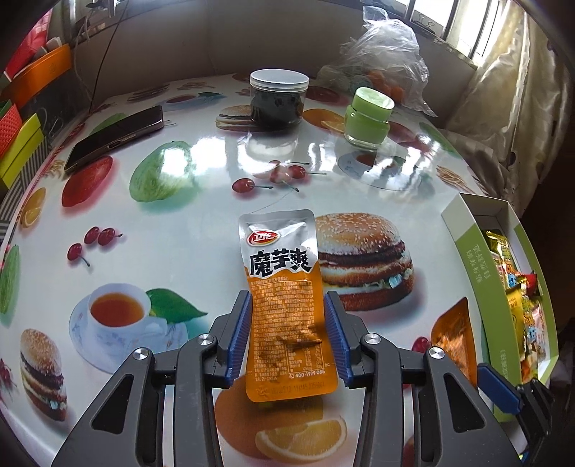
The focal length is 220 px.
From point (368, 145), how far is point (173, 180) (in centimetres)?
21.6

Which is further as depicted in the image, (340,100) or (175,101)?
(340,100)

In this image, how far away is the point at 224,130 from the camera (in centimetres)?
22.7

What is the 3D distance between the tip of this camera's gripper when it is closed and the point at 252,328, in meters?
0.027

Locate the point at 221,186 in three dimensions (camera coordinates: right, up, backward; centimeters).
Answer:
(-5.6, 4.7, -18.1)

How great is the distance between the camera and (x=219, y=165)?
7.65 inches

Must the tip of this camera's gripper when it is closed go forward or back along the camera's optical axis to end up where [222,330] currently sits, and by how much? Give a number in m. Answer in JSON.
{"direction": "back", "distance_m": 0.047}

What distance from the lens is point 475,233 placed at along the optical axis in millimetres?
150

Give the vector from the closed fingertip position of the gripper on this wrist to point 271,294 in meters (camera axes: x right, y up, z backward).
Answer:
(-0.008, 0.004, 0.004)

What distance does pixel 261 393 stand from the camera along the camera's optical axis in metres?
0.099

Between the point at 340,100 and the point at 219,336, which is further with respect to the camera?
the point at 340,100

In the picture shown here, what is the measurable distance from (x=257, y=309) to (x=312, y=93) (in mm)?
361

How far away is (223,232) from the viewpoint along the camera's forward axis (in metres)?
0.157

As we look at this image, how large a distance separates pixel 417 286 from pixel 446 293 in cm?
3.5

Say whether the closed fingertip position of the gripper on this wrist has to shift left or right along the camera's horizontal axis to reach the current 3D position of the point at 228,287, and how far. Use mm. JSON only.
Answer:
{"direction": "left", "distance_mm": 37}

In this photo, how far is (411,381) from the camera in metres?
0.061

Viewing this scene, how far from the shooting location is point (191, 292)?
0.132m

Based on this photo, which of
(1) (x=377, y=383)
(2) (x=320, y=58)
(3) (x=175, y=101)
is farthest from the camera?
(2) (x=320, y=58)

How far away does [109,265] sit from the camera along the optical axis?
131 mm

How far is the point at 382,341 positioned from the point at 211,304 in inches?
4.01

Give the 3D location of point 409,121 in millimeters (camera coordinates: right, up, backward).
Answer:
(229, 222, -319)

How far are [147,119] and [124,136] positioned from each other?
0.041 metres

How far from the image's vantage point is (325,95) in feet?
1.055

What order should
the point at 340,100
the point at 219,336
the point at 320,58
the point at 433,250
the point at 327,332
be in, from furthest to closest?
1. the point at 320,58
2. the point at 340,100
3. the point at 433,250
4. the point at 327,332
5. the point at 219,336

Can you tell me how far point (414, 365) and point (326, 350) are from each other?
58 millimetres

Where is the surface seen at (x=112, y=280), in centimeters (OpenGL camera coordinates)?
(-13.0, -2.9, -12.6)

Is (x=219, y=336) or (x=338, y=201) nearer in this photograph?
(x=219, y=336)
